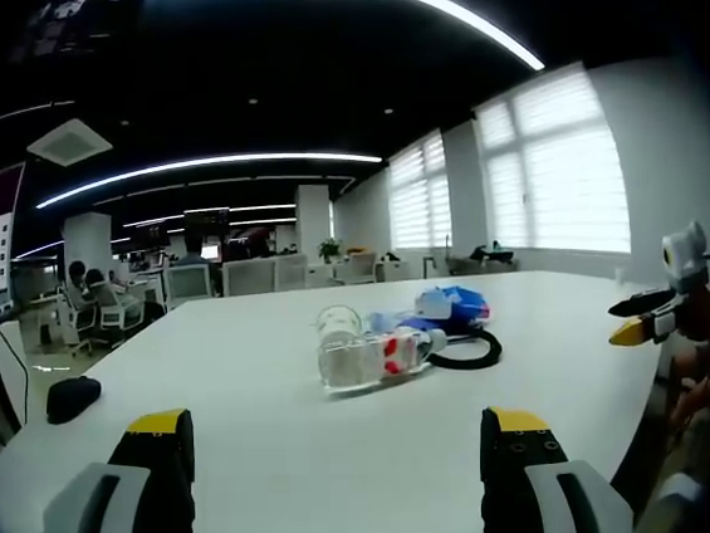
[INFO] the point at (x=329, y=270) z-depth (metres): 3.37
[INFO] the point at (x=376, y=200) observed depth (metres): 5.65
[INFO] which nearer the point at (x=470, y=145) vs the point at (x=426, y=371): point at (x=426, y=371)
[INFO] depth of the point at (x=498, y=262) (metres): 2.30
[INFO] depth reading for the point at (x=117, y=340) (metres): 2.07
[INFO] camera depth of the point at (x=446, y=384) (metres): 0.29
